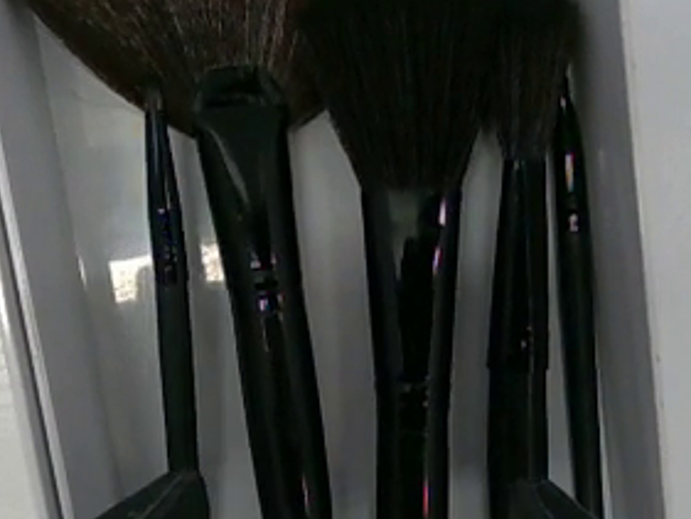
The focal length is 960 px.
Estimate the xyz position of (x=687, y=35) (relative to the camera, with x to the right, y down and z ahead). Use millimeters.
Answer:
(66, -43, 187)

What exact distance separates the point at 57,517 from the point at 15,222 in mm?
52

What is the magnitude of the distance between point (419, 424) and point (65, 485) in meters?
0.064

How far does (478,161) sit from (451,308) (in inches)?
1.09

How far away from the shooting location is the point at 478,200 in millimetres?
181

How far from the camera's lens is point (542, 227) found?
0.175m

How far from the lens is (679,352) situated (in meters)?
0.190

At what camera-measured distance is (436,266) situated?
17.4cm

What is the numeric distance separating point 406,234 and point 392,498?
4.9cm

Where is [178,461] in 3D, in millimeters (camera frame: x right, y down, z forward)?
(-31, 38, 180)

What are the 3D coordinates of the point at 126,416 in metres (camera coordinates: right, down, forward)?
(-0.042, 0.030, 0.183)

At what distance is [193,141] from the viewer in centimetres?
17.7

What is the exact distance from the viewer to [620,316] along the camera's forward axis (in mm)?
185

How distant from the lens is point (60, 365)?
0.172 metres

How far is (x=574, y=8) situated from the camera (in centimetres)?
17.3

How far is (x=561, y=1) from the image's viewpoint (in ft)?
0.560

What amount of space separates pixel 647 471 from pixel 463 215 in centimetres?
6.5
